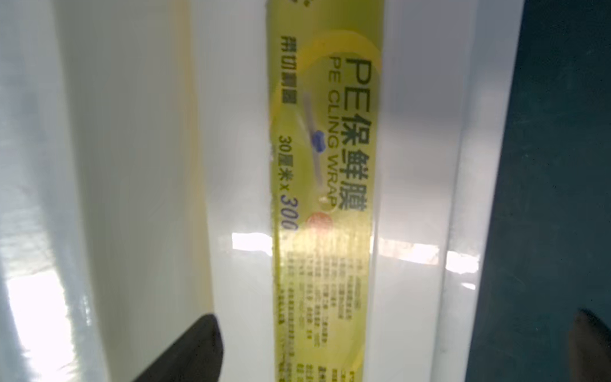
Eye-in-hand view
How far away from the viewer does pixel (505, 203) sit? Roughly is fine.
134 mm.
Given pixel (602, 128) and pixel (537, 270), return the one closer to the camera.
Pixel (602, 128).
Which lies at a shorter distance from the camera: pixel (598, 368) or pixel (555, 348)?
Pixel (598, 368).
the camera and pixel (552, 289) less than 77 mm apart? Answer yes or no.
No.
